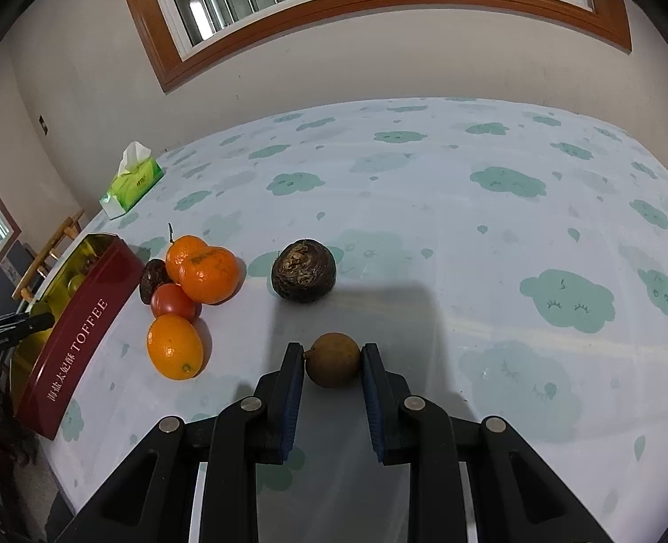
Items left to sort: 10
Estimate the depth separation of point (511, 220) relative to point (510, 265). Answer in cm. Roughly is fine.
2 cm

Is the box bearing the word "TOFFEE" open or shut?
It is open.

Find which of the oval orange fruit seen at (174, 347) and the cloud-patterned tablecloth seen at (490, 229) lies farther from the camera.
the cloud-patterned tablecloth

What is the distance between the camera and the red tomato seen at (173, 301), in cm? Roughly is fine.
16 cm

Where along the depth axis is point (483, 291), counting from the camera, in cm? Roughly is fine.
13 cm

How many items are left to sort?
10 items

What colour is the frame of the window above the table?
The window frame is brown.

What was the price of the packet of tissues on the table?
The price of the tissues cannot be determined from the photo.

